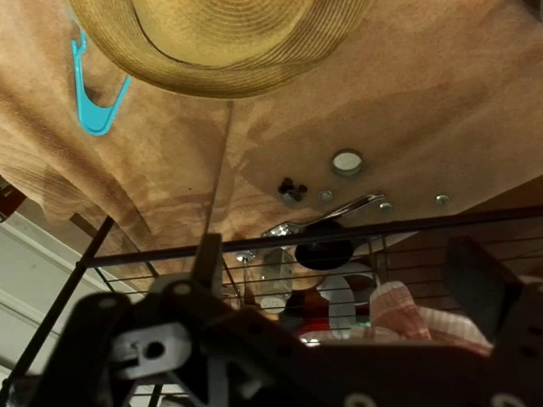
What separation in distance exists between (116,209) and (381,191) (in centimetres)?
40.3

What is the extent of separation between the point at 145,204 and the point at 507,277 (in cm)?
59.8

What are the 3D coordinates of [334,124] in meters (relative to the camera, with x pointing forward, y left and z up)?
(0.555, -0.082, 0.105)

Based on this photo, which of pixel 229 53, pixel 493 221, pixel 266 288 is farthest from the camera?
pixel 266 288

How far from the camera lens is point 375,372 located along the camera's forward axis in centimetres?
8.6

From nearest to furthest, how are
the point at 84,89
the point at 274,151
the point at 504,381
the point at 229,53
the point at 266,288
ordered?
the point at 504,381 < the point at 229,53 < the point at 84,89 < the point at 274,151 < the point at 266,288

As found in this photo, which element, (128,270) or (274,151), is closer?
(274,151)

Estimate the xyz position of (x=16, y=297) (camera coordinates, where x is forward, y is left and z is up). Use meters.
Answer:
(1.615, 1.022, -0.377)

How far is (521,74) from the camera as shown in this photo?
49.2 centimetres

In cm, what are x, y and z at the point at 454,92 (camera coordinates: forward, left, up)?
(51.5, -22.1, 13.4)

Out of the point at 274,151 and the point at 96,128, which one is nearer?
the point at 96,128

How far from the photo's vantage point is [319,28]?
44.7cm

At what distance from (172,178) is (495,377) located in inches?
23.31

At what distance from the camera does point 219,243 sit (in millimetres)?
147

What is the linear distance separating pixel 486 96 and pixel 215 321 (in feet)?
1.715

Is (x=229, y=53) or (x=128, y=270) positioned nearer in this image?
(x=229, y=53)

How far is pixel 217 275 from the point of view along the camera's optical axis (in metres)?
0.140

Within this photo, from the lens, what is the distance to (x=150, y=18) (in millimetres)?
342

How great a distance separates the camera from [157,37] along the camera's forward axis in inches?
14.85

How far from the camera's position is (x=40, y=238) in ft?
5.858

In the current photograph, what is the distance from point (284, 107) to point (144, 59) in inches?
7.23

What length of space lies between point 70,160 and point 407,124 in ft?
1.537

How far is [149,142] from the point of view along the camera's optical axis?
0.595m
